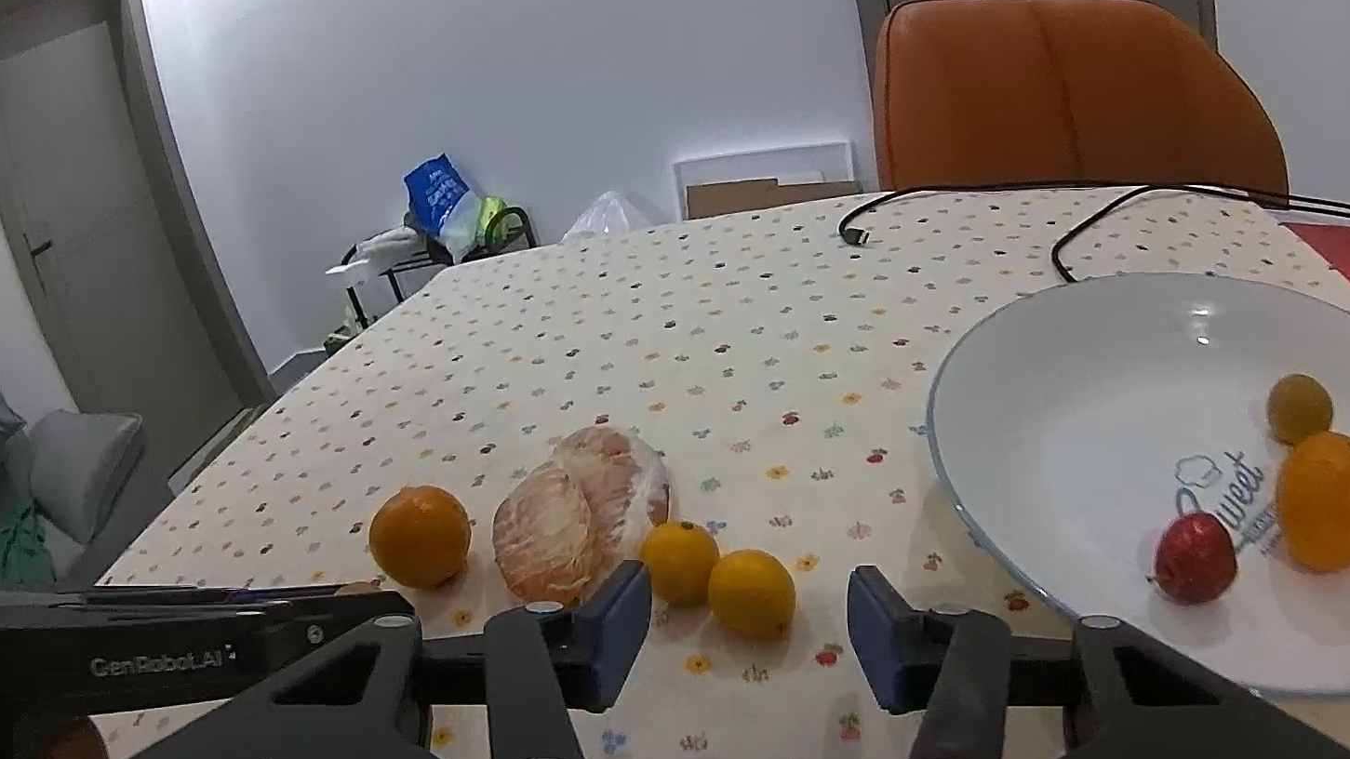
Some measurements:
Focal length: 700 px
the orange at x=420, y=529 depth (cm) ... 22.1
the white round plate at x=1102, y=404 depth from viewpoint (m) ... 0.237
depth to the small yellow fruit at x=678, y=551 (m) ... 0.203
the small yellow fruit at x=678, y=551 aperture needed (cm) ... 2.2
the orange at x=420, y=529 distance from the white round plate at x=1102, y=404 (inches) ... 9.8
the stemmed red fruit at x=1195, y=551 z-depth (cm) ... 15.3
